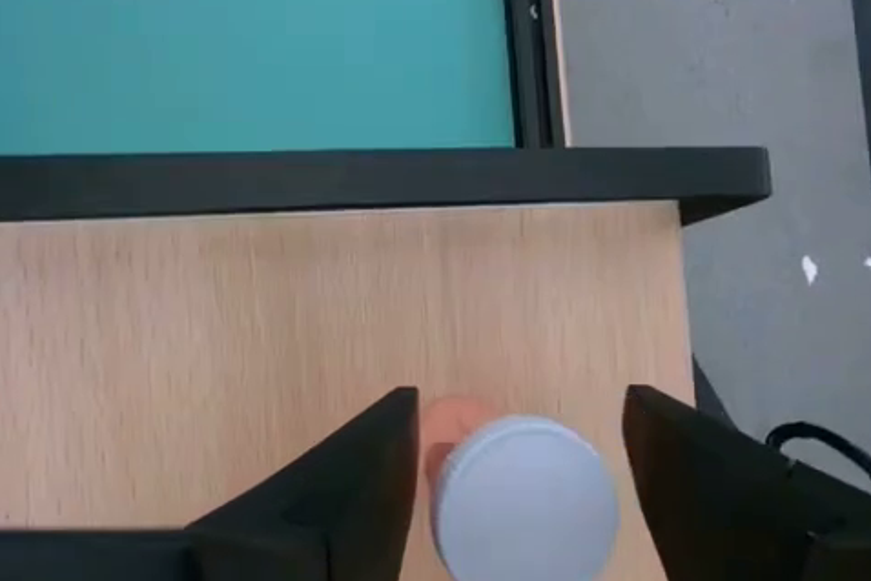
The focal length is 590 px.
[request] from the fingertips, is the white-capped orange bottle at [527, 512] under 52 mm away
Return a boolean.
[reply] true
